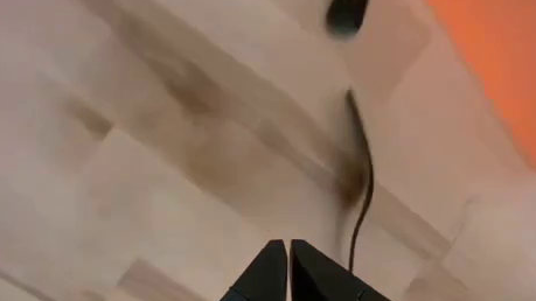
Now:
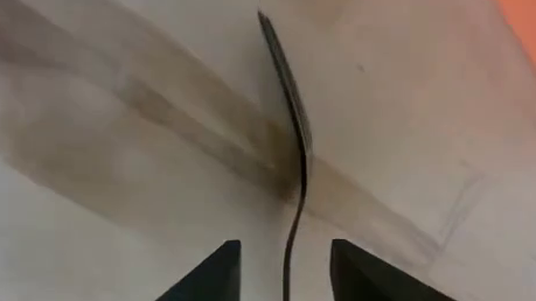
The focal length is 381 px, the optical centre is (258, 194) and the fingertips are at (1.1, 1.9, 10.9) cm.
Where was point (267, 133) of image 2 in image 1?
[342, 162]
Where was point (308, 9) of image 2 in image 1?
[377, 90]
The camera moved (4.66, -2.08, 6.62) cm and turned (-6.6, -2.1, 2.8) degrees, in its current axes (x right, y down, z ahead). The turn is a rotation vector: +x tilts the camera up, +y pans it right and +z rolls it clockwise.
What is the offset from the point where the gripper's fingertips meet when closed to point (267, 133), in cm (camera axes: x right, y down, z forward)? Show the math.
Match in image 1: (342, 162)
Lens distortion: small
Corrected for the turn = (342, 162) rotated by (6.6, 2.1, -2.8) degrees = (356, 112)
Shift in x = 356 − 267 = 89 px
Pixels from centre = 356 − 258 = 98 px
Depth = (focal length × move right − pixels from centre × move ahead) / shift = (381 × 4.66 − 98 × 6.62) / 89 = (1775.46 − 648.76) / 89 = 1126.7 / 89 = 12.7 cm
Right of the camera = (x − centre x) × depth / focal length = (267 − 258) × 12.7 / 381 = 0.3 cm
Down from the camera = (y − centre y) × depth / focal length = (133 − 194) × 12.7 / 381 = -2.0 cm
From the fingertips = (right, down, depth) − fingertips = (0.3, -2.0, 12.7) − (1.1, 1.9, 10.9) = (-0.8, -3.9, 1.8) cm
Between the fingers? no
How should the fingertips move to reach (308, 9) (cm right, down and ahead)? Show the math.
Match in image 1: (377, 90)
Lens distortion: small
Corrected for the turn = (377, 90) rotated by (6.6, 2.1, -2.8) degrees = (391, 33)
Shift in x = 391 − 308 = 83 px
Pixels from centre = 391 − 258 = 133 px
Depth = (focal length × move right − pixels from centre × move ahead) / shift = (381 × 4.66 − 133 × 6.62) / 83 = (1775.46 − 880.46) / 83 = 895 / 83 = 10.8 cm
Right of the camera = (x − centre x) × depth / focal length = (308 − 258) × 10.8 / 381 = 1.4 cm
Down from the camera = (y − centre y) × depth / focal length = (9 − 194) × 10.8 / 381 = -5.2 cm
From the fingertips = (right, down, depth) − fingertips = (1.4, -5.2, 10.8) − (1.1, 1.9, 10.9) = (0.3, -7.1, -0.1) cm
Between the fingers? no
